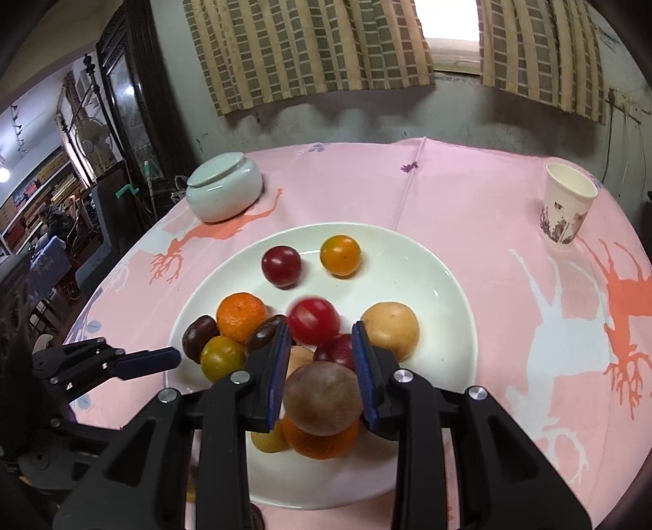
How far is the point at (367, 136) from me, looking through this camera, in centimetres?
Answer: 86.6 cm.
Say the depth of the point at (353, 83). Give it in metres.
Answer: 0.581 m.
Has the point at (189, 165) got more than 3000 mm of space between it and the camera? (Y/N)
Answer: N.
